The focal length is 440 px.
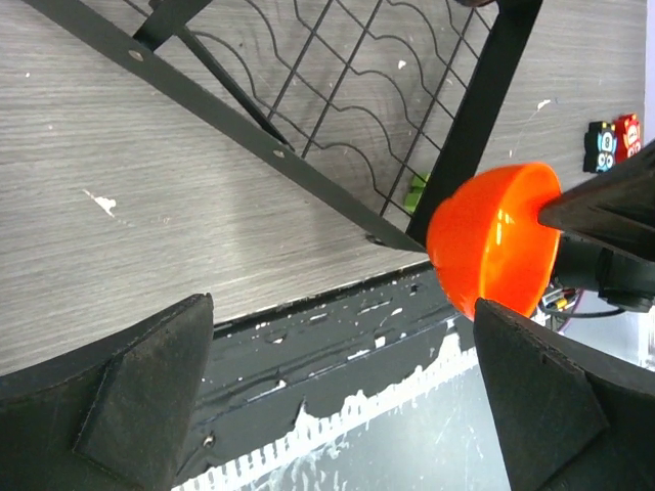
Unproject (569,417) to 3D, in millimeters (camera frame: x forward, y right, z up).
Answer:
(82, 47, -33)

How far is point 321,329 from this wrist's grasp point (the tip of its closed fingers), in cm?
24.5

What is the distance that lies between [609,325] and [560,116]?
349 millimetres

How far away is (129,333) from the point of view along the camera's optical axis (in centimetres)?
10.3

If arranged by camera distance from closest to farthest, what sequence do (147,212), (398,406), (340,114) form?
(147,212) < (340,114) < (398,406)

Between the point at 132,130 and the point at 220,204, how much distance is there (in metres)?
0.075

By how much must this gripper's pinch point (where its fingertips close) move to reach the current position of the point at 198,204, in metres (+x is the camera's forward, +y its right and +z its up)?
(0.171, -0.097, 0.048)

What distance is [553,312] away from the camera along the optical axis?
1.887ft

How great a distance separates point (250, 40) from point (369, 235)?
18.8 centimetres

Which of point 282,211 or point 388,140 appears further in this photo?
point 388,140

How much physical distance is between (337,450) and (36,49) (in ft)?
1.241

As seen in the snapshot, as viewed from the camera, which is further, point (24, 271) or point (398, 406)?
point (398, 406)

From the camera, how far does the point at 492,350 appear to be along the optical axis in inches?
4.95

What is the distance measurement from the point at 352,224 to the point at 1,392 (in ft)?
1.115

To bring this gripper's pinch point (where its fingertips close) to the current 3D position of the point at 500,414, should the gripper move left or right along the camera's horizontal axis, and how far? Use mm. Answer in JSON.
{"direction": "right", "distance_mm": 43}

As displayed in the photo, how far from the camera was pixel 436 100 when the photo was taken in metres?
0.428

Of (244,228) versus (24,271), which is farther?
(244,228)

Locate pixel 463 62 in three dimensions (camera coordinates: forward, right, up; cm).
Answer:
(44.8, 14.0, 18.8)

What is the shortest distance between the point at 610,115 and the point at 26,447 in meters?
0.751

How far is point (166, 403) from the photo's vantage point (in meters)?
0.112

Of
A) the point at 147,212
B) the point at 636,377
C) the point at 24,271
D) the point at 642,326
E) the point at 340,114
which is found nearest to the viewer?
the point at 636,377

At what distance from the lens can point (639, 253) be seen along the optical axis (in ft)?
0.872

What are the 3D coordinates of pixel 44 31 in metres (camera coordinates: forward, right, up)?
(0.264, -0.164, 0.125)

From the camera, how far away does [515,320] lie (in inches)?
4.38

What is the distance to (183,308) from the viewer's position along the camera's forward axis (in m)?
0.125

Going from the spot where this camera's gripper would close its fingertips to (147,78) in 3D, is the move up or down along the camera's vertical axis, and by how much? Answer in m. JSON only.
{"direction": "up", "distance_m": 0.120}

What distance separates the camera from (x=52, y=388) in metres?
0.070
